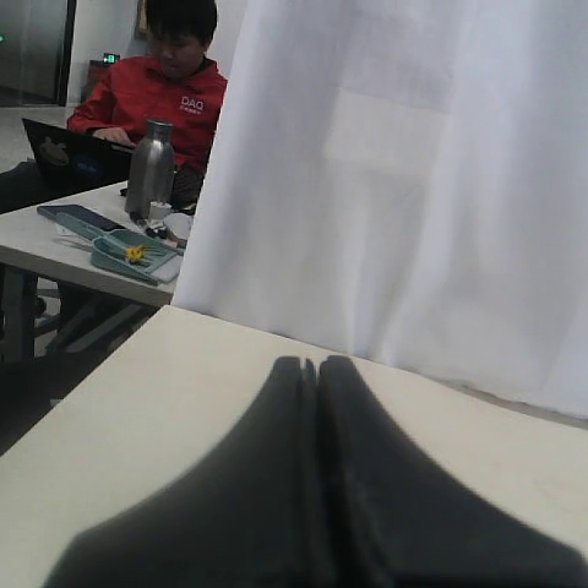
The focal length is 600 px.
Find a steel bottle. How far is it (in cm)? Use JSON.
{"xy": [153, 165], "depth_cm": 99.1}
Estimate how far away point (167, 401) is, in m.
0.514
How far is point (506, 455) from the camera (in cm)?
56.9
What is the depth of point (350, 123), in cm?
60.1
